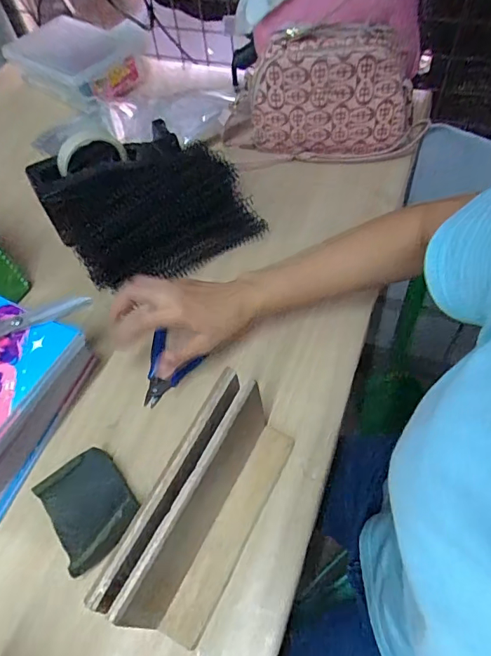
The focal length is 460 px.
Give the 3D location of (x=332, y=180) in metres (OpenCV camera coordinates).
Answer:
(0.138, -0.232, 0.730)

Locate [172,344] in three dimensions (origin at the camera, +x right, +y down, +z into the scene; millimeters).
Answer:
(-72, 16, 462)

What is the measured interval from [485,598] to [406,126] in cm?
66.2

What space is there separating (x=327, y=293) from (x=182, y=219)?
236 mm

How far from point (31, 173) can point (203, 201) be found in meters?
0.23

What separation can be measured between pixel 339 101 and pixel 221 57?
0.38 metres

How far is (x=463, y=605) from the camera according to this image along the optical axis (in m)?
0.23

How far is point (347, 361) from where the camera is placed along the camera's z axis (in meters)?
0.53

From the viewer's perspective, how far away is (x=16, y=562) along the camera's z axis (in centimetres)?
42.9

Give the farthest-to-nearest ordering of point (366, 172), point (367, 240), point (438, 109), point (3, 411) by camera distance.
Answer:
point (438, 109), point (366, 172), point (367, 240), point (3, 411)

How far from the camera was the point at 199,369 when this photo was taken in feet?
1.69

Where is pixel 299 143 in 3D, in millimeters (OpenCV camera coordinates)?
(84, -287, 722)

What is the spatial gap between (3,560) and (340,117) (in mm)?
691

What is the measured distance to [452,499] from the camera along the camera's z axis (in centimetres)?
25.2

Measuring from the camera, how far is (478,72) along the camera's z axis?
0.88 metres

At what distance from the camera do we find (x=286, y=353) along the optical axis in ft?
1.74

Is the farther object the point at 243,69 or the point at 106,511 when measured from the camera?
the point at 243,69

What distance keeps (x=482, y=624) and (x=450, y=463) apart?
7.7 centimetres

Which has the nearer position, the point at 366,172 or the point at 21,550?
the point at 21,550

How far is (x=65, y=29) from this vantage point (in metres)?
0.98

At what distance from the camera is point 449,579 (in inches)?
9.29

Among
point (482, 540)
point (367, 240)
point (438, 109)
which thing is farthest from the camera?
point (438, 109)

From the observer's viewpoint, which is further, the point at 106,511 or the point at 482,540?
the point at 106,511
